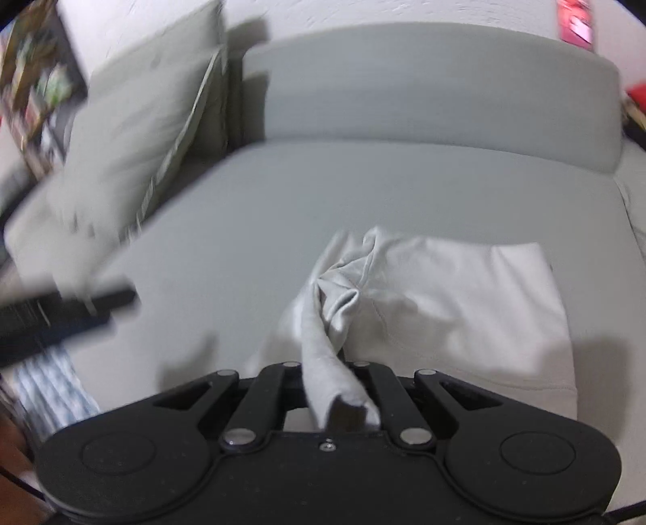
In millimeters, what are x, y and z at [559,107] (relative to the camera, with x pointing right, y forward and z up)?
(411, 348, 309)

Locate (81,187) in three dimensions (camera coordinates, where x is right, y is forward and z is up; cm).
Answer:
(-60.6, 52.1, 22.9)

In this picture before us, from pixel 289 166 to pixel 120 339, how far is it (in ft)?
1.28

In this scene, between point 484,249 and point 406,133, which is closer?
point 484,249

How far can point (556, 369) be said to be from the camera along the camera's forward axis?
6.01 inches

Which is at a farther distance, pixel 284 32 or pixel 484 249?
pixel 284 32

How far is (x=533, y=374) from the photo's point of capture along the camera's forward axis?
0.512 feet

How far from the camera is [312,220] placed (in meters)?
0.37

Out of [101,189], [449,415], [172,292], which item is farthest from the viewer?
[101,189]

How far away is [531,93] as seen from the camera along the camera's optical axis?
1.200 ft

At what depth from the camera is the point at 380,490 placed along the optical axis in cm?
4.3

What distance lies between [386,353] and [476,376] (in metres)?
0.06

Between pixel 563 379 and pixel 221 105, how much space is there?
0.81 metres

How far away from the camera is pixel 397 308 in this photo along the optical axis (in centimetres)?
20.8

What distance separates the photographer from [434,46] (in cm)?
41.0

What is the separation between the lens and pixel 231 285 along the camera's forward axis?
1.026ft

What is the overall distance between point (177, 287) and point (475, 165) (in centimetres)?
45.6

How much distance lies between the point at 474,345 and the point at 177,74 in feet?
2.38

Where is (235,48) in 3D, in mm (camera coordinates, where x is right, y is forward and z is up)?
(-275, 650, 678)

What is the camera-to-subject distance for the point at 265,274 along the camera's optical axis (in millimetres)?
315

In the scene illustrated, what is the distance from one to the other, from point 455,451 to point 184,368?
0.830ft

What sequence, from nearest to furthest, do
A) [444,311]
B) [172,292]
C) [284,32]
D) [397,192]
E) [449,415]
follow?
[449,415] → [444,311] → [172,292] → [397,192] → [284,32]

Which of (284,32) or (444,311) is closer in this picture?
(444,311)
